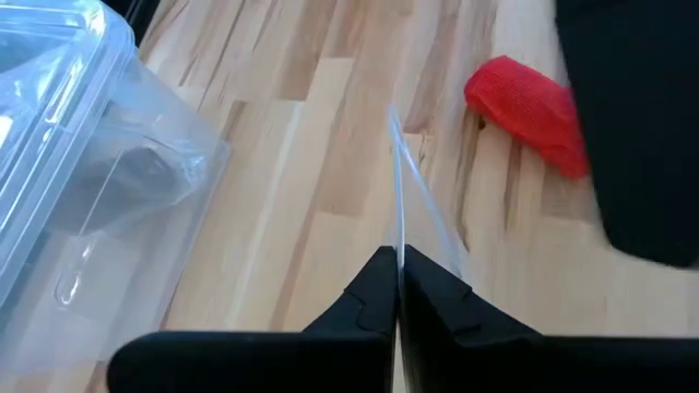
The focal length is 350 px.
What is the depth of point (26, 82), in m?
0.224
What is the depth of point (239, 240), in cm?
32.3
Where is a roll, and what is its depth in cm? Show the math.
Location: (522, 100)
Opposite edges: (478, 69), (584, 145)
Size in pixels = sqrt((584 - 478)**2 + (145 - 69)**2) = 130 px
Physical size ~ 9.6 cm
Depth = focal length * physical size / size in pixels = 350 * 9.6 / 130 = 25.8 cm
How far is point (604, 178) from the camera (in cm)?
25.1
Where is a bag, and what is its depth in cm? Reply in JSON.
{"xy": [399, 207], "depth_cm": 28.6}
